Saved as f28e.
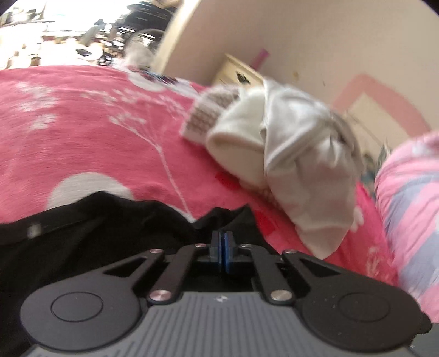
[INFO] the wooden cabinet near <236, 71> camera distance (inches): 47
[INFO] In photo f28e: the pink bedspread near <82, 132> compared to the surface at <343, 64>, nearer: pink bedspread near <82, 132>
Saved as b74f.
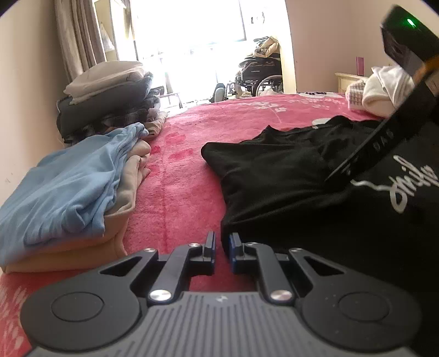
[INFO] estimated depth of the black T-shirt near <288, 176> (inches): 9
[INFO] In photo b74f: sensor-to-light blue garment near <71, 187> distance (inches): 5
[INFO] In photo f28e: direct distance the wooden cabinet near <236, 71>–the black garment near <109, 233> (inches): 52
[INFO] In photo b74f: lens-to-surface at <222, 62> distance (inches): 107
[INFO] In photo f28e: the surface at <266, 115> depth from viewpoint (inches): 12
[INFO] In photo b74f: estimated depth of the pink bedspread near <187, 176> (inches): 11
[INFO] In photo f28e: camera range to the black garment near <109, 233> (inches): 6
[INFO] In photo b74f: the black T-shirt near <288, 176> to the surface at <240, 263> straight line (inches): 6
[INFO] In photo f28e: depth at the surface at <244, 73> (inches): 45
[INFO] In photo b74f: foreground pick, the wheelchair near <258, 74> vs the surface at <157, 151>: surface at <157, 151>
